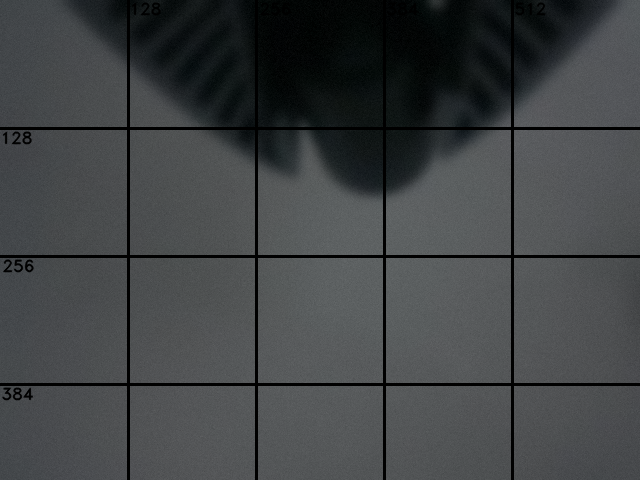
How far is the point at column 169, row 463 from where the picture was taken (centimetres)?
20.4
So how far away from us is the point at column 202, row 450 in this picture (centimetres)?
20.4
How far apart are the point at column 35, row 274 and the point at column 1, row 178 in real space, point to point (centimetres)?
5.5
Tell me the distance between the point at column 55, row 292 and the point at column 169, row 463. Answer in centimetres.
9.8
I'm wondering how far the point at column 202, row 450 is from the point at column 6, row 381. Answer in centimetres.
10.1
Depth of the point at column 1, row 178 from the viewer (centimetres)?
23.0
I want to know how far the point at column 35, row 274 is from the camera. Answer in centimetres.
22.1
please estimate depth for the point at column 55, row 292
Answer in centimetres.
21.9
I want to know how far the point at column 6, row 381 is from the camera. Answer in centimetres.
21.4
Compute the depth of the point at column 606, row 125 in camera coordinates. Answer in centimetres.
21.5
